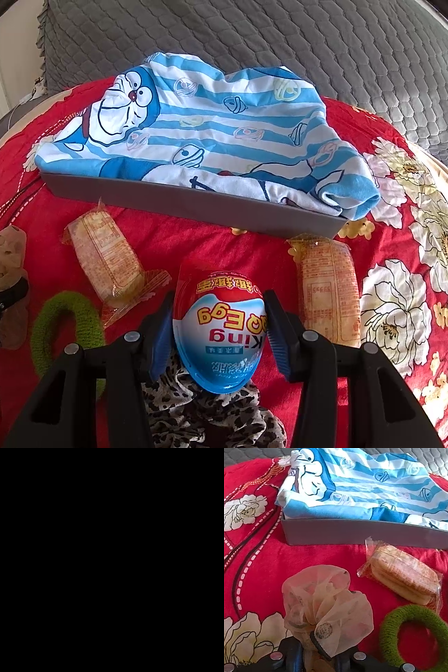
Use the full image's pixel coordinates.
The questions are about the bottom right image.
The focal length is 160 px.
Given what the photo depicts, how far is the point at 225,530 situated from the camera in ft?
0.649

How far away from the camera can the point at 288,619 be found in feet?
0.283

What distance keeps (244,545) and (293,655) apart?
0.163m

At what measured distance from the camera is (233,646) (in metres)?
0.109

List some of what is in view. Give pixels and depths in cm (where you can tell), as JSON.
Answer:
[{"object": "grey tray", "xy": [373, 534]}, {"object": "beige sheer scrunchie", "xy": [326, 610], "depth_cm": 8.3}, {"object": "green fuzzy hair ring", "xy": [420, 640]}, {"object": "folded blue-and-white striped cartoon cloth", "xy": [361, 487]}]

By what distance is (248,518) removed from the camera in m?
0.213

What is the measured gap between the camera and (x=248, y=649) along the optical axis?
4.33 inches

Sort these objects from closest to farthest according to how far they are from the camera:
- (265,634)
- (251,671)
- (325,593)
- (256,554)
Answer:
(251,671)
(325,593)
(265,634)
(256,554)

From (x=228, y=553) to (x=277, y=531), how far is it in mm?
72

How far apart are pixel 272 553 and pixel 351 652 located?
0.143 meters

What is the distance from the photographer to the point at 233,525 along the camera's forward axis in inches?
8.01

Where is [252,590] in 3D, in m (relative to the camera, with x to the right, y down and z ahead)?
(-0.086, 0.030, 0.147)

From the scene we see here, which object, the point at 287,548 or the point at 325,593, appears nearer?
the point at 325,593

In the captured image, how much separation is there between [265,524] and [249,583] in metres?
0.093

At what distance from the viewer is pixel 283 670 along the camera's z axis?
61mm

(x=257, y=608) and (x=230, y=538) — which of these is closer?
(x=257, y=608)

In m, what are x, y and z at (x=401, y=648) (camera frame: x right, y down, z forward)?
(0.066, 0.082, 0.127)

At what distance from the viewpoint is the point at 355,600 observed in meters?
0.084
